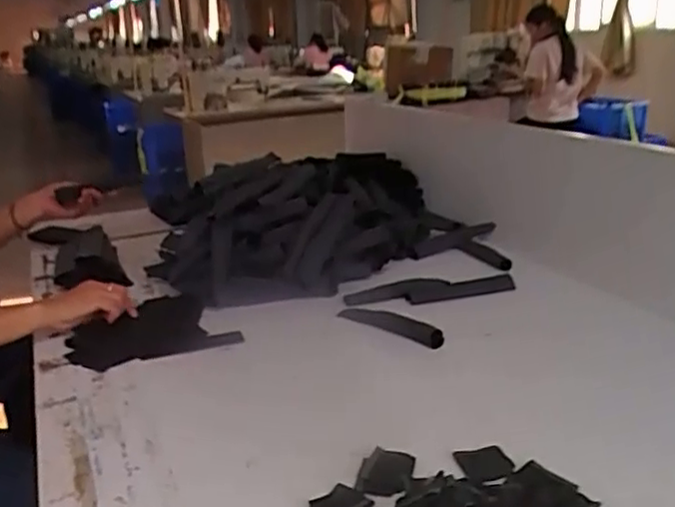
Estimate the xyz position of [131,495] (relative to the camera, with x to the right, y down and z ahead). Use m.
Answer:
(-0.208, 0.244, 0.667)

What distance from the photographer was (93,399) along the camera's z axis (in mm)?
853

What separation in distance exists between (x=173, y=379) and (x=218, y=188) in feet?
1.174

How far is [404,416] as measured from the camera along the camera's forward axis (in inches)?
37.23

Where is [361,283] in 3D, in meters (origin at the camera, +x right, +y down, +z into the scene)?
(0.046, 0.057, 1.247)

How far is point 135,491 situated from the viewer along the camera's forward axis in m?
0.672

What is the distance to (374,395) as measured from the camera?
38.31 inches

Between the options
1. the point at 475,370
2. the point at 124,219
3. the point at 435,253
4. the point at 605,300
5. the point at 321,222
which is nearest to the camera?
the point at 475,370

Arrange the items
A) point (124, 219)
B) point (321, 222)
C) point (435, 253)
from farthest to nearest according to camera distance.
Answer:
1. point (124, 219)
2. point (435, 253)
3. point (321, 222)

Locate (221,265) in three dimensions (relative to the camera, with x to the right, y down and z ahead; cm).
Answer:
(-20.5, 2.2, 116.4)

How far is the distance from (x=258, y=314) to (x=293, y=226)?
0.218 m

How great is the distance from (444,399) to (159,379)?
41.0 centimetres

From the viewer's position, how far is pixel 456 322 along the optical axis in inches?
45.38

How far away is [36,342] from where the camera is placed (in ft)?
3.354

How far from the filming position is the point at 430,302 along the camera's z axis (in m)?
1.150

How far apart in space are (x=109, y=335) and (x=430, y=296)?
21.14 inches

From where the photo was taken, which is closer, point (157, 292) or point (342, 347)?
point (342, 347)

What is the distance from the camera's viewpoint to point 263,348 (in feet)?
3.289

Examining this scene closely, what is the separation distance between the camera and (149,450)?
0.740 metres

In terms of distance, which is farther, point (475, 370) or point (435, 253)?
point (435, 253)

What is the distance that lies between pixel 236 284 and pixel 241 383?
0.257 m

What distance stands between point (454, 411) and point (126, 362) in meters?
0.479

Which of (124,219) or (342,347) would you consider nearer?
(342,347)
